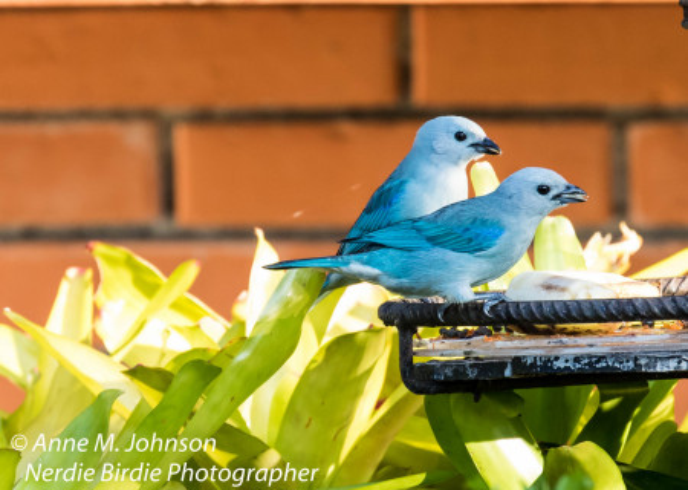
<question>Depth to the blue-gray tanager near (453, 241), please. In millimetres, please.</question>
<answer>The z-distance from the camera to the blue-gray tanager near (453, 241) is 730 mm.</answer>
<question>How far away does the green leaf near (48, 368) sit from the point where this was shot in millimetres?</question>
<answer>The distance between the lens and the green leaf near (48, 368) is 871 mm.</answer>
<question>Quick check: width of the blue-gray tanager near (453, 241) in millimetres?</question>
<answer>A gripper closing on the blue-gray tanager near (453, 241) needs an opening of about 43 mm.</answer>
<question>Could you estimate how far the banana slice near (577, 287) is from the camera in millimetres?</question>
<answer>Relative to the camera, the banana slice near (577, 287) sits at a depth of 723 mm.</answer>
<question>What size is the blue-gray tanager near (453, 241) along its longest edge in millimetres?</question>
<answer>The estimate for the length of the blue-gray tanager near (453, 241) is 149 mm.</answer>
